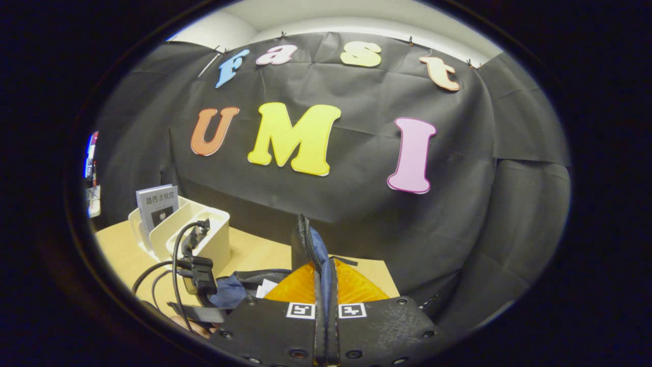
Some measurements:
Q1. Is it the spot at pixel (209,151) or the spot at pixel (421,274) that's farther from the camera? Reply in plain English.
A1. The spot at pixel (209,151) lies farther out.

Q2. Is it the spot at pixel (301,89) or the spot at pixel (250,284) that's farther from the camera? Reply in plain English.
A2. The spot at pixel (301,89) lies farther out.

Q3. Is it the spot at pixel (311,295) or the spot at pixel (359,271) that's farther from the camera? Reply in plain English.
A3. The spot at pixel (359,271) lies farther out.

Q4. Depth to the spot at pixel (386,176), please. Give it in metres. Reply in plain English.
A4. Depth: 0.555 m.

